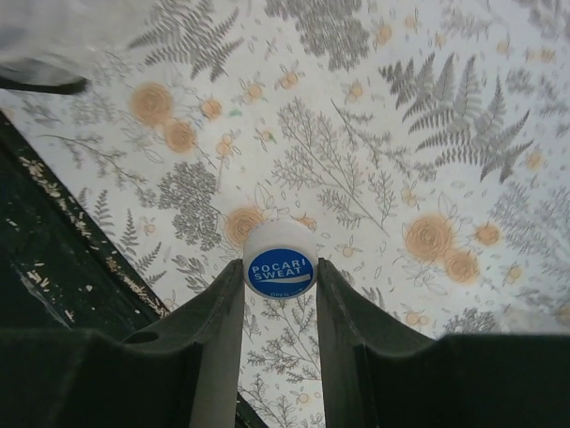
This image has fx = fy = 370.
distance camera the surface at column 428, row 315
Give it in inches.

~13.7 inches

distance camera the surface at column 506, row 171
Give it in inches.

~13.5 inches

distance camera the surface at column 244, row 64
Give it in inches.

~13.5 inches

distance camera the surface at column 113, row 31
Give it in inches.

~13.6 inches

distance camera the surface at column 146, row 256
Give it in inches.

~13.8 inches

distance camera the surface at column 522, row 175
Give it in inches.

~13.5 inches

